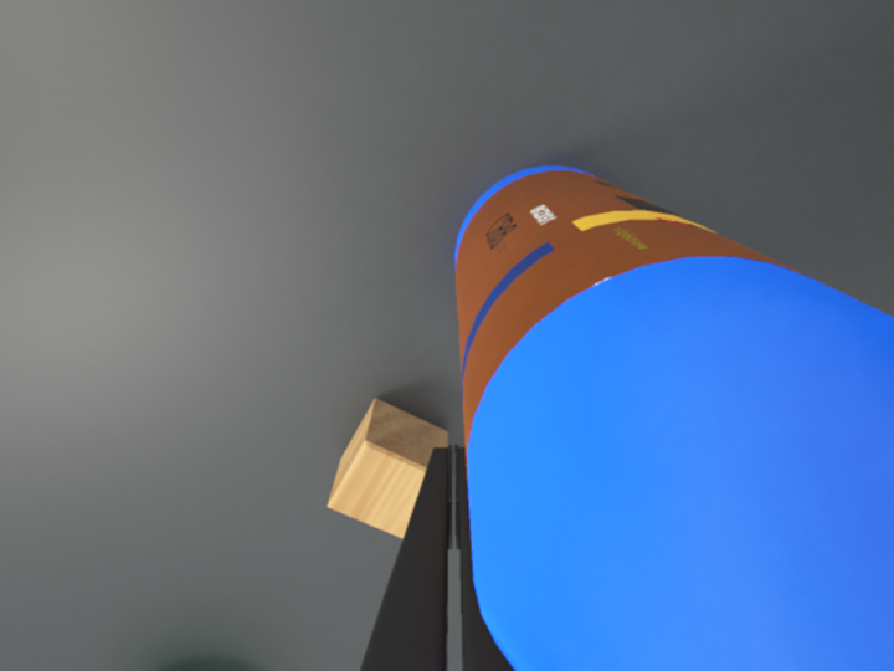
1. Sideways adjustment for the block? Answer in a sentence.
My estimate is 2.5 cm to the left.
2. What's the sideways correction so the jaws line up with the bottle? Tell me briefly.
2.0 cm to the right.
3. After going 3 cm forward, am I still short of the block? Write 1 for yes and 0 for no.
0
